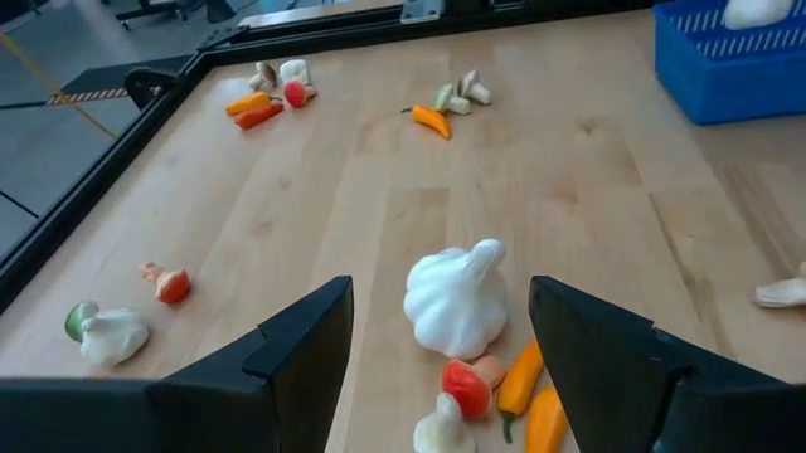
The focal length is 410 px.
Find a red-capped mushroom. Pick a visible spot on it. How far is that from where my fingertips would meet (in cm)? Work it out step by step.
Where the fingertips would meet: pixel (444, 302), depth ≈ 11.0 cm
Red-capped mushroom: pixel (471, 381), depth ≈ 19.4 cm
Ahead = object depth - fingertip depth = 19.4 - 11.0 = 8.4 cm
Right of the fingertips ≈ 2.1 cm
Down from the fingertips ≈ 5.3 cm
Straight-line distance = sqrt(ahead^2 + right^2 + down^2) = sqrt(8.4^2 + 2.1^2 + 5.3^2) = 10.2 cm
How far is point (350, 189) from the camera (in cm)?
34.4
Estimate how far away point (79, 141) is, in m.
2.362
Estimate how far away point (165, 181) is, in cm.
40.4
